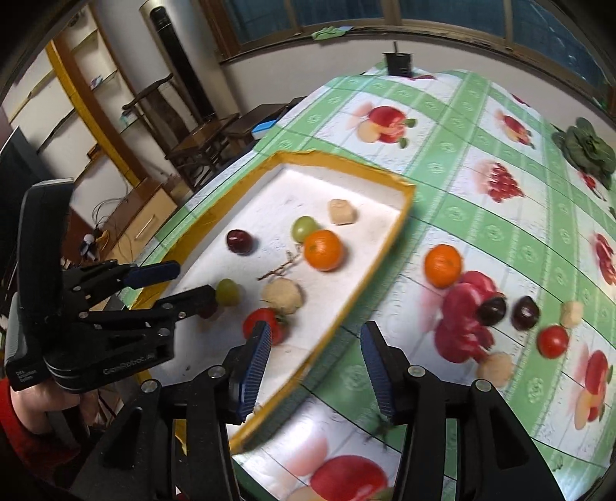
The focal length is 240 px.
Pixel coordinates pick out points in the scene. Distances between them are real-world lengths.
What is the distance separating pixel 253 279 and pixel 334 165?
0.150m

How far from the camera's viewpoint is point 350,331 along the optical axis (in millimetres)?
188

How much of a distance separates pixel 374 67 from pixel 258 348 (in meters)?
0.611

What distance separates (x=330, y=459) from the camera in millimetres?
136

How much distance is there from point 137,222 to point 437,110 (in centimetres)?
174.8

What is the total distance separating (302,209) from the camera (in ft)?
0.859

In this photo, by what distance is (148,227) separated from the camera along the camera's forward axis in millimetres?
1386

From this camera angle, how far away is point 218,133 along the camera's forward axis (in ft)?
4.012

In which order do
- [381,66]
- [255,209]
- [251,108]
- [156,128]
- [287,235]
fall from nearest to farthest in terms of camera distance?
[287,235]
[255,209]
[381,66]
[156,128]
[251,108]

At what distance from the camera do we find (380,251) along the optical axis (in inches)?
6.67

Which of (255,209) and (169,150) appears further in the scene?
(169,150)

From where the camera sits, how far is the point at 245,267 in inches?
9.44

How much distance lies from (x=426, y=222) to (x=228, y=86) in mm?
2129

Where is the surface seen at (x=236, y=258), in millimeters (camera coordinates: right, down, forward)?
(-85, -8, 248)

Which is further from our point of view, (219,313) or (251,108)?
(251,108)

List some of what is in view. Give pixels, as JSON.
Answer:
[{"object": "tall floor-standing air conditioner", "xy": [173, 58]}]

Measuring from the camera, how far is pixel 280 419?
0.160 meters

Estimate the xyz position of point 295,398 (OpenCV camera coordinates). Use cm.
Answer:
(-1.5, 10.6, 16.8)
